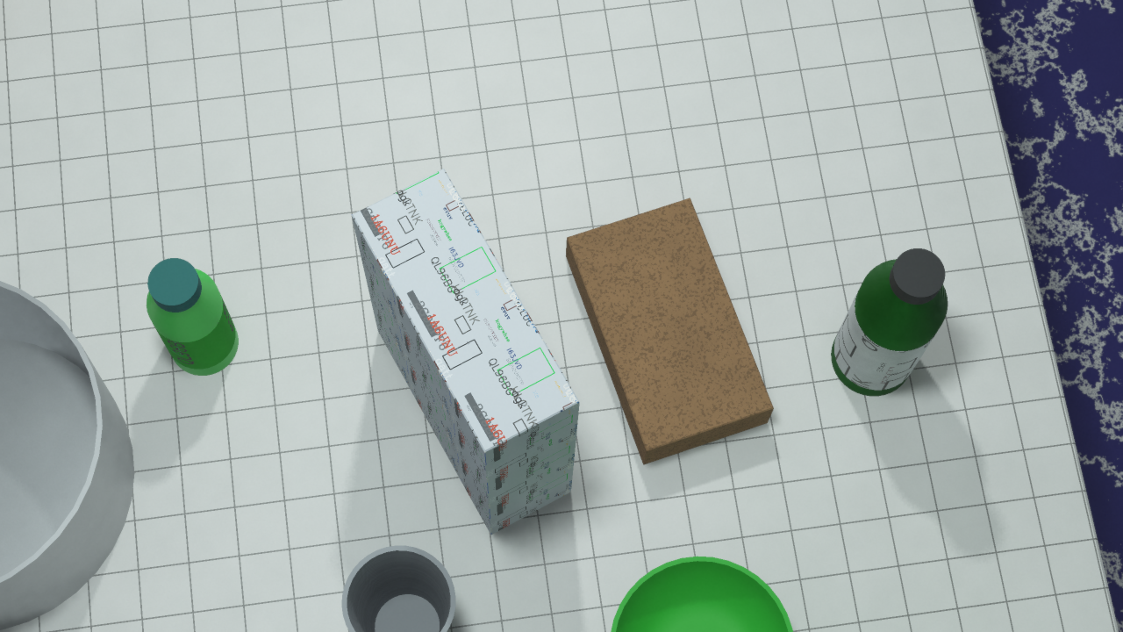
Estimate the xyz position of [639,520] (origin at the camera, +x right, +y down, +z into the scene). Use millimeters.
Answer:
(49, 130, 1248)

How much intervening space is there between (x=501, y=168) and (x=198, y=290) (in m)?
0.246

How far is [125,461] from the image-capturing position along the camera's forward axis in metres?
1.220

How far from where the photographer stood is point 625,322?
4.106 feet

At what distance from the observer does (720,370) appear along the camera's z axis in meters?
1.242

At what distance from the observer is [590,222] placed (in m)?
1.312

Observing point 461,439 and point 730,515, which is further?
point 730,515

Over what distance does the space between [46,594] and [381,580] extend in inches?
7.98

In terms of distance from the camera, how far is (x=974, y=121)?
134.0 cm

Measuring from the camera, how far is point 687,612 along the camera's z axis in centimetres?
122.6

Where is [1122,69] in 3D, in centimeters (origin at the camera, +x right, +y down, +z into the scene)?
(62.9, -27.6, 220.2)

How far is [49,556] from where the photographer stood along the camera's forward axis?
113.3 centimetres

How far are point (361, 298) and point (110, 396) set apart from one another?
0.177 m

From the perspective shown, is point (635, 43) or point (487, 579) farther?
point (635, 43)

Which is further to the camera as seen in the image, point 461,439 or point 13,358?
point 13,358

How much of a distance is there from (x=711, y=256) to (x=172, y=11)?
41.3 centimetres

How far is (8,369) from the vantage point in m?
1.268
